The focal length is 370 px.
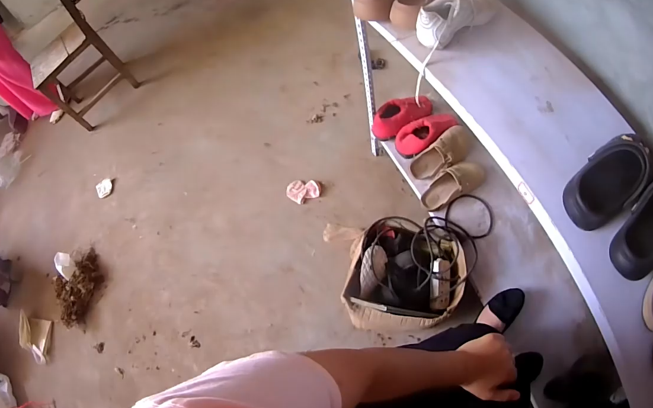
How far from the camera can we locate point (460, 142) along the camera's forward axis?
110.9 cm

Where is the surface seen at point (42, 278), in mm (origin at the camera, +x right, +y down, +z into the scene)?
(-1364, 402, 1371)

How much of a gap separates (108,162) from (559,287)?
78.23 inches

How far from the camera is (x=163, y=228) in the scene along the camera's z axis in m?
1.399

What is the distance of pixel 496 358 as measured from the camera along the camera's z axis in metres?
0.453

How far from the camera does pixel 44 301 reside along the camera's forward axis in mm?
1286

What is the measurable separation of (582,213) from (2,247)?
2.515 meters

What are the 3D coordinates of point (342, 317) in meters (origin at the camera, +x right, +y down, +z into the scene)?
(0.059, 0.366, 1.146)

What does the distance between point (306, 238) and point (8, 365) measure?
1624mm

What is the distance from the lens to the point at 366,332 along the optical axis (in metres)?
1.111

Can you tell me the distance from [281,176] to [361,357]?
1.130 m

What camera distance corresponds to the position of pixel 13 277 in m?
1.360

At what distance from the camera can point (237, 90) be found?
1694mm

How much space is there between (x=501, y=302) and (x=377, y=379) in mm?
683

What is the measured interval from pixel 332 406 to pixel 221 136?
1477 mm

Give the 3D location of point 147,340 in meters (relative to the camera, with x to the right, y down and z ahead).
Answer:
(-0.653, 0.533, 1.197)

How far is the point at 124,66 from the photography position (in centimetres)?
183.7

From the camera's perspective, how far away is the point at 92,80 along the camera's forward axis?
82.20 inches
